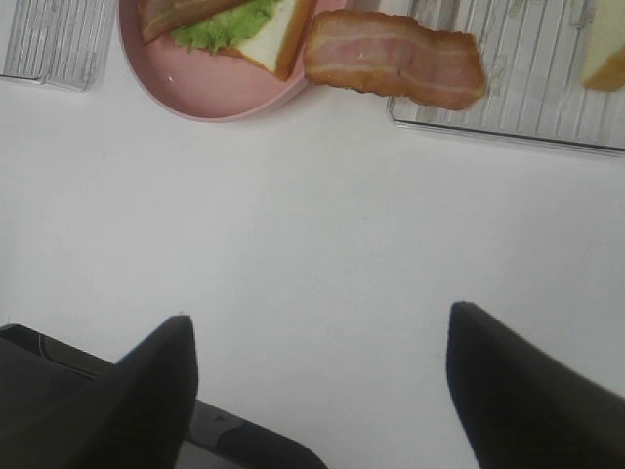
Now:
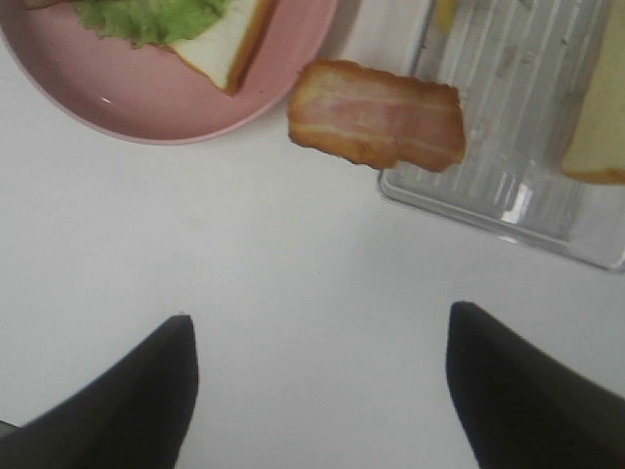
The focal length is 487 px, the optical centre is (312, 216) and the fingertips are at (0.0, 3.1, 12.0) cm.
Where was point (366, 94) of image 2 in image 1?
[364, 33]
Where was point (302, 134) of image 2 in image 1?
[316, 74]
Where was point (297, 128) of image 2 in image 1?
[311, 70]
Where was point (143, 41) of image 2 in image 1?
[216, 47]
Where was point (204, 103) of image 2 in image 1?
[264, 89]
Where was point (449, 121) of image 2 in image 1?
[467, 63]
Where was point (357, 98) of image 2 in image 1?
[357, 37]
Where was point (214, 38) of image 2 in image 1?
[265, 35]
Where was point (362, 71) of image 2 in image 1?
[358, 14]
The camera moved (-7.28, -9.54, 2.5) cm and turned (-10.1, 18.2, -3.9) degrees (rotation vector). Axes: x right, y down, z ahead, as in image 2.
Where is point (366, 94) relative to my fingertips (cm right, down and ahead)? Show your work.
Same point in image 1: (364, 33)
Lens distortion: small
With the camera's turn undone = (364, 33) rotated by (10.1, -18.2, 3.9) degrees = (222, -78)
Disparity in y = -78 - 94 = -172 px
Pixels from centre = -78 - 216 = -294 px
Depth = (focal length * move down - pixels from centre * move ahead) / disparity = (487 * (-9.54) - (-294) * 2.5) / (-172) = (-4645.98 - (-735)) / (-172) = -3910.98 / (-172) = 22.7 cm
Right of the camera = (x - centre x) * depth / focal length = (366 - 312) * 22.7 / 487 = 2.5 cm
Down from the camera = (y - centre y) * depth / focal length = (94 - 216) * 22.7 / 487 = -5.7 cm
From the fingertips = (right, down, depth) - fingertips = (2.5, -5.7, 22.7) - (0.0, 3.1, 12.0) = (2.5, -8.8, 10.7) cm
Between the fingers? no
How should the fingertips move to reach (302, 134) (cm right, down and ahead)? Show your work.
Same point in image 1: (316, 74)
Lens distortion: small
With the camera's turn undone = (316, 74) rotated by (10.1, -18.2, 3.9) degrees = (165, -41)
Disparity in y = -41 - 134 = -175 px
Pixels from centre = -41 - 216 = -257 px
Depth = (focal length * move down - pixels from centre * move ahead) / disparity = (487 * (-9.54) - (-257) * 2.5) / (-175) = (-4645.98 - (-642.5)) / (-175) = -4003.48 / (-175) = 22.9 cm
Right of the camera = (x - centre x) * depth / focal length = (302 - 312) * 22.9 / 487 = -0.5 cm
Down from the camera = (y - centre y) * depth / focal length = (134 - 216) * 22.9 / 487 = -3.9 cm
From the fingertips = (right, down, depth) - fingertips = (-0.5, -3.9, 22.9) - (0.0, 3.1, 12.0) = (-0.5, -7.0, 10.9) cm
Between the fingers? no
